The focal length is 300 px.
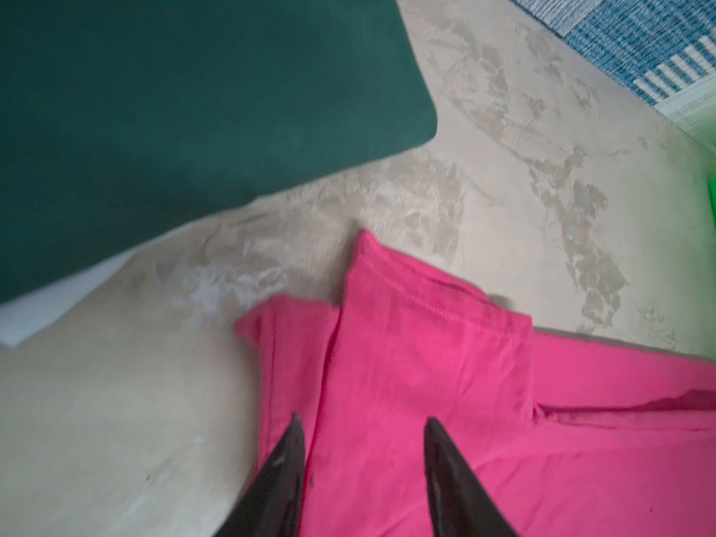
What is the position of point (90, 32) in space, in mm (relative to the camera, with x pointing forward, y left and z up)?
(103, 91, 76)

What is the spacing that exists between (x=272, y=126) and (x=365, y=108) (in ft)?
0.17

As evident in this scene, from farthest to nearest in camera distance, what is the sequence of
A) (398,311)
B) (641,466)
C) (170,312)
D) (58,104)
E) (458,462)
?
1. (641,466)
2. (398,311)
3. (170,312)
4. (58,104)
5. (458,462)

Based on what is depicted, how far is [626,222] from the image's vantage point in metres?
0.34

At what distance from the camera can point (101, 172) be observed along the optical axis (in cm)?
10.2

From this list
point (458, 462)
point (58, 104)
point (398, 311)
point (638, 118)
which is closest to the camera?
point (458, 462)

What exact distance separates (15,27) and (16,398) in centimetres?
13.1

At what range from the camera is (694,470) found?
12.16 inches

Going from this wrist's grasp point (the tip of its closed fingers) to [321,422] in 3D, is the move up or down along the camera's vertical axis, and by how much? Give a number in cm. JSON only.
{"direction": "down", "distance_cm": 2.7}

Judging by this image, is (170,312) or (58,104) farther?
(170,312)

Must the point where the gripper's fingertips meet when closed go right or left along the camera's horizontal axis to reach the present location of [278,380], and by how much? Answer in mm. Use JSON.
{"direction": "left", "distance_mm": 42}

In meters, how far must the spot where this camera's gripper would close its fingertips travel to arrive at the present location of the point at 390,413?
0.09

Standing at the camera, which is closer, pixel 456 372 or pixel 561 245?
pixel 456 372

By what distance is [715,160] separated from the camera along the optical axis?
0.49 metres

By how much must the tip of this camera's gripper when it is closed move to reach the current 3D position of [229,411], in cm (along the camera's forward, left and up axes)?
(6.3, 6.7, -2.0)

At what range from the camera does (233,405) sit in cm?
15.9

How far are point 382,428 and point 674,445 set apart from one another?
340mm

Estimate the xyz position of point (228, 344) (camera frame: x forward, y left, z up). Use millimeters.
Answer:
(163, 69, -38)

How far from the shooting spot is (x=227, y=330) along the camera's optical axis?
0.16m

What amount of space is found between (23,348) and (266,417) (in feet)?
0.35

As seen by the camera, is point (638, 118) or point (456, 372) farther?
point (638, 118)

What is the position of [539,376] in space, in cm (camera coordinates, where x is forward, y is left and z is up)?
(24.3, -14.8, -8.2)

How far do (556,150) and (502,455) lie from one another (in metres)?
0.28

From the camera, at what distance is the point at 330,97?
14.4cm

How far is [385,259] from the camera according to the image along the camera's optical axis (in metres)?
0.20

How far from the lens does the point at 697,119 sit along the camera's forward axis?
1.490 ft

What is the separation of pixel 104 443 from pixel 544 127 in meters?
0.41
